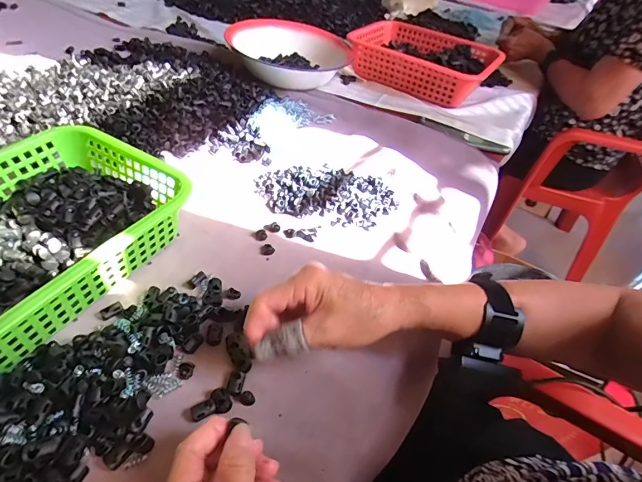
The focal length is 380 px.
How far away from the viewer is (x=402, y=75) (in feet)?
2.74

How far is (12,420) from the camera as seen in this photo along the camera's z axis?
0.28m

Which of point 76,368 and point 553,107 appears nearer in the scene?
point 76,368

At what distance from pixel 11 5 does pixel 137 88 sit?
84.1 centimetres

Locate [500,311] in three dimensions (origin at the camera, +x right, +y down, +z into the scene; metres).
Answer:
(0.154, 0.060, 0.326)

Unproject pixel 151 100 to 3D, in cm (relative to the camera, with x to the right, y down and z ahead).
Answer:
(-28.1, -23.3, 62.6)

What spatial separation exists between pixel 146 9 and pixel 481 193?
1.15 metres

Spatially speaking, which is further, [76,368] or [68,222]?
[68,222]

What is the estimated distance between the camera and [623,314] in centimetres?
32.6

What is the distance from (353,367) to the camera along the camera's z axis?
1.176 feet

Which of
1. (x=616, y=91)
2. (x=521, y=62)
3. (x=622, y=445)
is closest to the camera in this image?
(x=622, y=445)

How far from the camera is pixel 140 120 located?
1.992ft

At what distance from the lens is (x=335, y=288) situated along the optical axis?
295mm

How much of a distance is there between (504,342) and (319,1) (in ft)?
3.79

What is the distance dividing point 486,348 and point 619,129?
3.306 ft

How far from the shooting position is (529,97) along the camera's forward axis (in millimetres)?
953

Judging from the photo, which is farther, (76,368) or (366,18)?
(366,18)

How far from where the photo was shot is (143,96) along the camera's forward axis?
2.047 ft

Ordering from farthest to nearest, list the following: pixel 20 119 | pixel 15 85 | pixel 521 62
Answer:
pixel 521 62 > pixel 15 85 > pixel 20 119

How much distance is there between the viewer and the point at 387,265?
18.20 inches

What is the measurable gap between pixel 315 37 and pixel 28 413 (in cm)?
90.0

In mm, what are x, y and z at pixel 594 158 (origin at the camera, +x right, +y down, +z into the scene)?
(730, -219, 1010)

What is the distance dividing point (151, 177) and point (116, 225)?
0.07m
